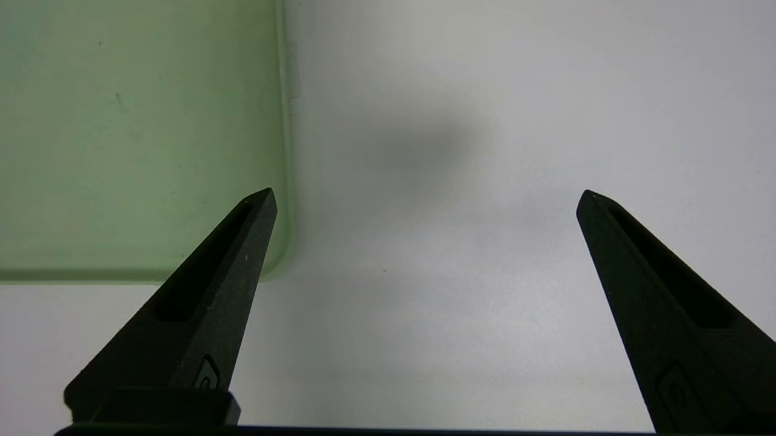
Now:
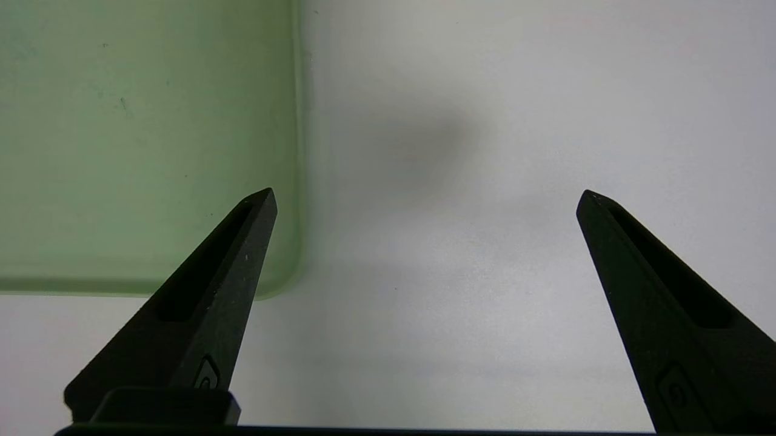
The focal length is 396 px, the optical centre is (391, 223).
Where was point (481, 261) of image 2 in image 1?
[475, 263]
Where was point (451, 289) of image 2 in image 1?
[445, 291]
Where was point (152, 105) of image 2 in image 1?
[148, 103]
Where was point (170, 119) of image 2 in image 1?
[165, 117]
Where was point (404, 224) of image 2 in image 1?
[397, 225]
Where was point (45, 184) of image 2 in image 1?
[41, 181]
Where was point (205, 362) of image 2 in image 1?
on the gripper
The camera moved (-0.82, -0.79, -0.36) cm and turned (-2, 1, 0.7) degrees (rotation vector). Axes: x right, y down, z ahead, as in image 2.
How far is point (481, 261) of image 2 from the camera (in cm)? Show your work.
Match in image 1: (475, 263)
Lens distortion: small
Without the rotation = (475, 263) rotated by (2, -1, -0.7) degrees = (468, 248)
Disparity in x = 468 - 481 = -13 px
Pixels from centre = 468 - 391 = 77 px
Depth = (focal length * move right - pixels from centre * move ahead) / disparity = (396 * (-0.82) - 77 * (-0.36)) / (-13) = (-324.72 - (-27.72)) / (-13) = -297 / (-13) = 22.8 cm
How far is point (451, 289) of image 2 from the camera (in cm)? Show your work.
Match in image 1: (445, 291)
Lens distortion: small
Without the rotation = (445, 291) rotated by (2, -1, -0.7) degrees = (438, 276)
Disparity in x = 438 - 451 = -13 px
Pixels from centre = 438 - 391 = 47 px
Depth = (focal length * move right - pixels from centre * move ahead) / disparity = (396 * (-0.82) - 47 * (-0.36)) / (-13) = (-324.72 - (-16.92)) / (-13) = -307.8 / (-13) = 23.7 cm
